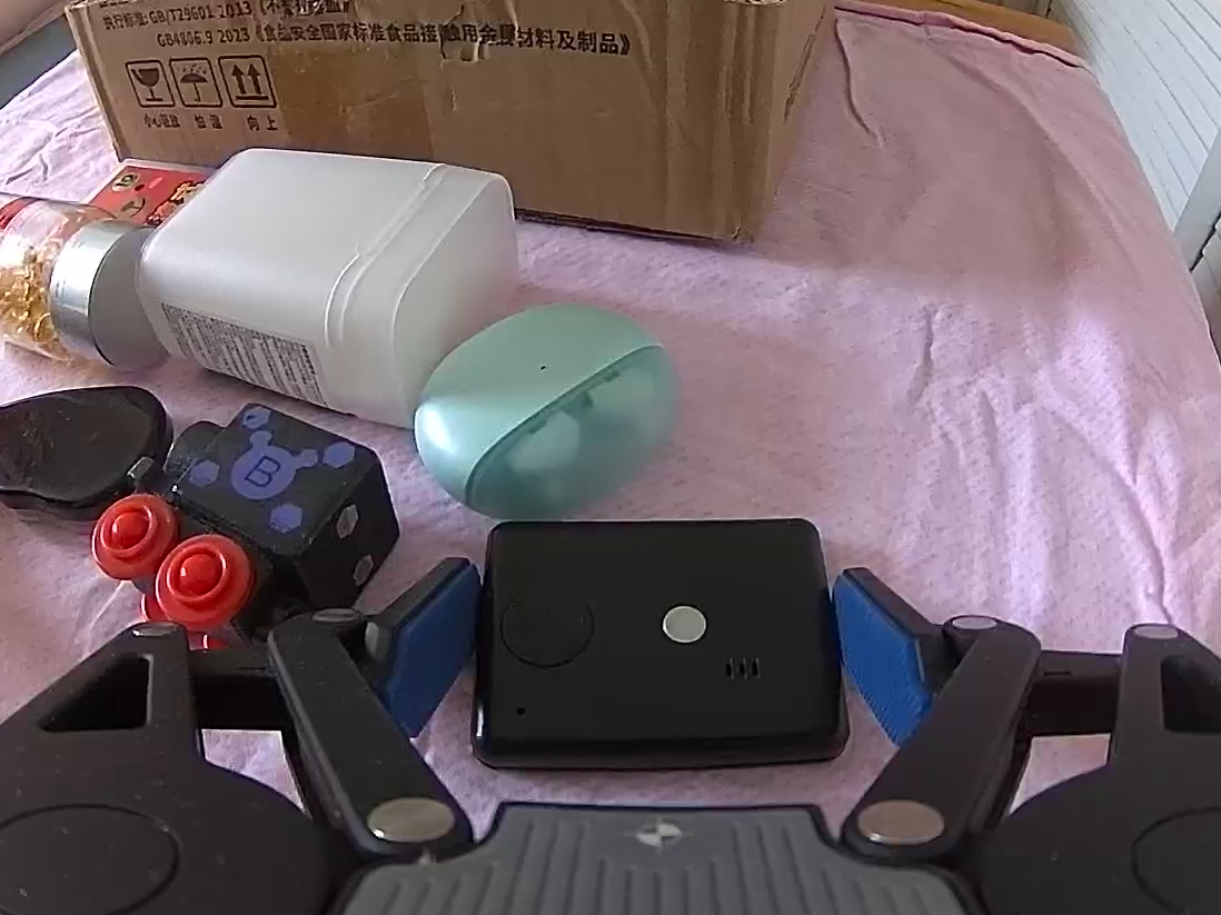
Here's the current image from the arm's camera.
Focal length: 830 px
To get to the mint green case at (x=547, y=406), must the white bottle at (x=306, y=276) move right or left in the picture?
right

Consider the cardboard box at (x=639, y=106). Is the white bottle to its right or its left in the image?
left

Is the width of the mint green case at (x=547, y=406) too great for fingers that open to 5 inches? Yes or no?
no

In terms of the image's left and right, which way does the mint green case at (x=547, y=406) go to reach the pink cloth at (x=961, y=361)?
right

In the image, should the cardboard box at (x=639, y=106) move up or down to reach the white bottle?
down

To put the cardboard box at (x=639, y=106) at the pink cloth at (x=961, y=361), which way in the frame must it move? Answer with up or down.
down

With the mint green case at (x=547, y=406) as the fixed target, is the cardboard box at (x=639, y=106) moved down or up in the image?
down

